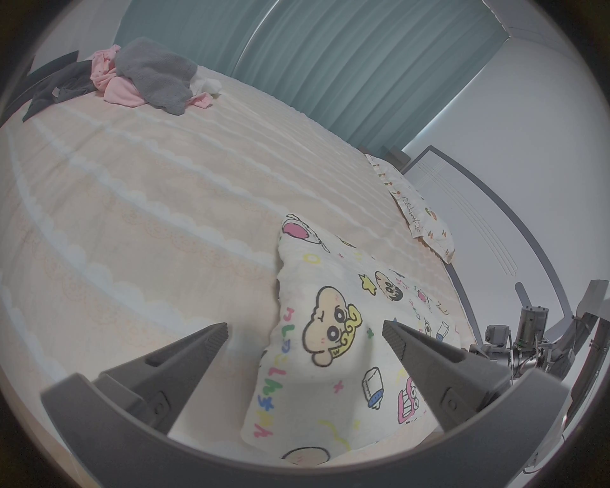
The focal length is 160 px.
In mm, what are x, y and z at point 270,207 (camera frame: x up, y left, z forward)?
(45, 41, 200)

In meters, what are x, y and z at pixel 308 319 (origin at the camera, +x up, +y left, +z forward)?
(-0.043, -0.002, 0.090)

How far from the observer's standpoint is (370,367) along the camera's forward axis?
0.09 meters

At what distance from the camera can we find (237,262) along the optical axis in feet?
0.44

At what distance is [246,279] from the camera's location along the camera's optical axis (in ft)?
0.43

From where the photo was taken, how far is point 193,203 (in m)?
0.14

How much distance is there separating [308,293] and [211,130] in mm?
314

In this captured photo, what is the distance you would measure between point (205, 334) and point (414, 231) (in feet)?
2.15

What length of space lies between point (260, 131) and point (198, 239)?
0.34 metres

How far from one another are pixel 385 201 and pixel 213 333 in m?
0.65

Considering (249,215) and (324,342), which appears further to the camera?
(249,215)

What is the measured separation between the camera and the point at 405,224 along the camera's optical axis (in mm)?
557

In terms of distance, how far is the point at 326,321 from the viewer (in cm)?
9.2

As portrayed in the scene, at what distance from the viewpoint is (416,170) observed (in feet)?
3.57

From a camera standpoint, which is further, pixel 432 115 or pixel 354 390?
pixel 432 115

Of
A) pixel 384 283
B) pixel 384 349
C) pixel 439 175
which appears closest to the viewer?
pixel 384 349

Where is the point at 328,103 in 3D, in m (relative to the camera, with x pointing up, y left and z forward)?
(1.160, -0.207, 1.090)

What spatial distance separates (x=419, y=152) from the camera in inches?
44.47

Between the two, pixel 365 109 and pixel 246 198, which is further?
pixel 365 109

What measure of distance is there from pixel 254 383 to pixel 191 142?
0.29 metres

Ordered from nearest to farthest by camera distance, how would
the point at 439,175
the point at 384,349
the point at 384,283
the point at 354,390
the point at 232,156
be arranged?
the point at 354,390 < the point at 384,349 < the point at 384,283 < the point at 232,156 < the point at 439,175

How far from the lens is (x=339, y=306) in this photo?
0.10m

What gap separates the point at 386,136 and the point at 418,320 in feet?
5.78
